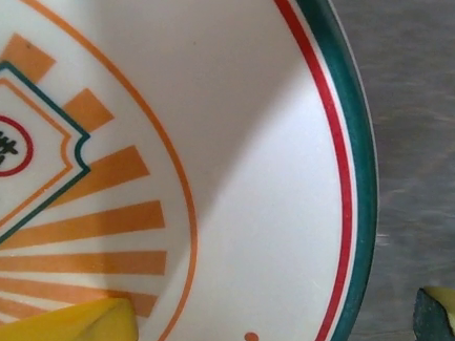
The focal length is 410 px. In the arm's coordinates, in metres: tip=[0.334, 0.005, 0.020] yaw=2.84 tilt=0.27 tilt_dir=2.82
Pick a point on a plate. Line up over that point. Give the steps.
Plate: at (156, 133)
Spot straight below the gripper: (276, 309)
Gap right in the picture ≈ -0.020 m
Gap up in the picture ≈ 0.044 m
Picture right, in the arm's axes = (cos(yaw), sin(yaw)) = (cos(2.84), sin(2.84)) = (-0.955, 0.297)
Picture up, in the arm's axes = (-sin(yaw), cos(yaw)) = (-0.297, -0.955)
Move = gap right × picture right + gap up × picture up = -0.020 × (-0.955, 0.297) + 0.044 × (-0.297, -0.955) = (0.006, -0.048) m
Goal = tip + move = (0.334, 0.005) + (0.006, -0.048) = (0.340, -0.043) m
Length of the move = √(0.006² + (-0.048)²) = 0.048 m
Lined up before the move (within 0.02 m)? 0.048 ≥ 0.02, so no
